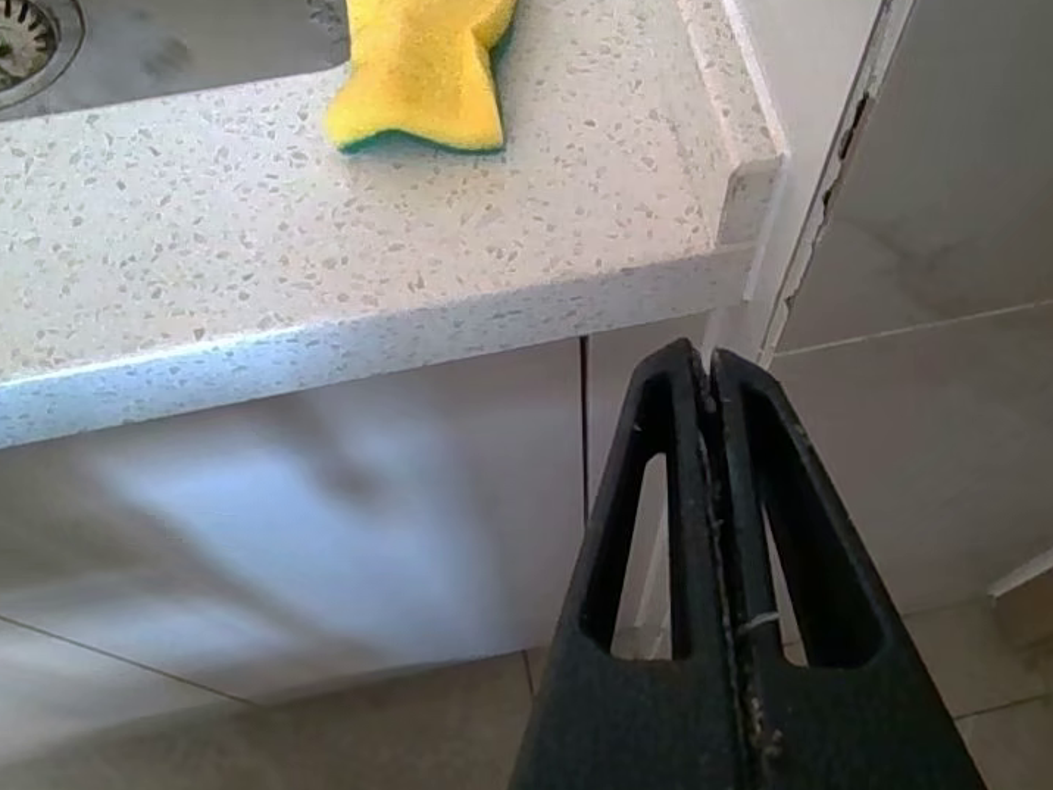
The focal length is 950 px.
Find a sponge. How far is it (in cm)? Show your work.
Location: (427, 24)
Opposite edges: (347, 21), (503, 40)
Span in pixels = √((503 − 347)² + (40 − 21)²) = 157 px
True span ≈ 5.5 cm
Distance = focal length × true span ÷ span in pixels = 950 × 5.5 ÷ 157 = 33.3 cm
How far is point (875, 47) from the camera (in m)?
0.226
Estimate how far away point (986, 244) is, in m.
0.328
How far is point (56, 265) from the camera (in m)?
0.308
